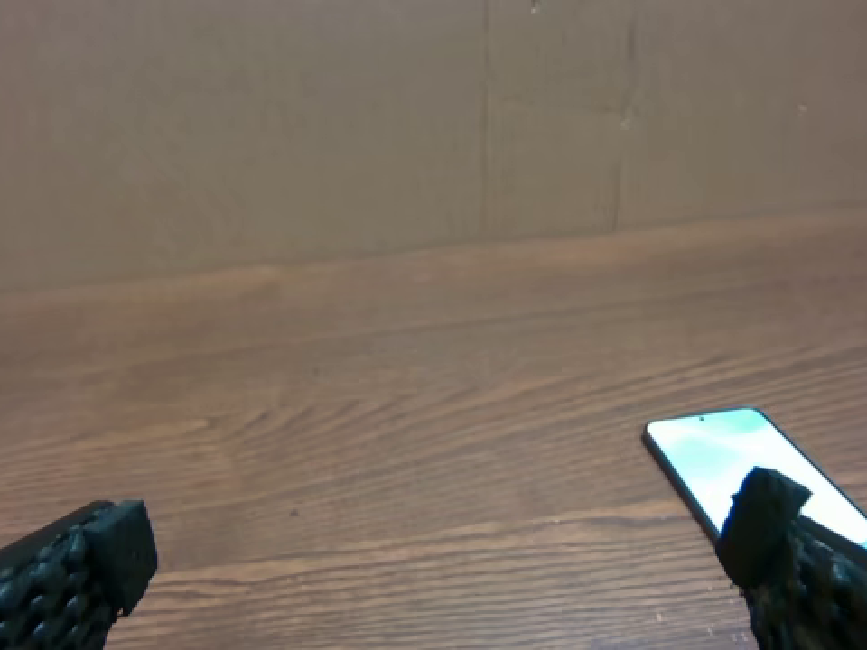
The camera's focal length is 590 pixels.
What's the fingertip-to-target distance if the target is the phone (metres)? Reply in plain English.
I'd put it at 0.294 m.

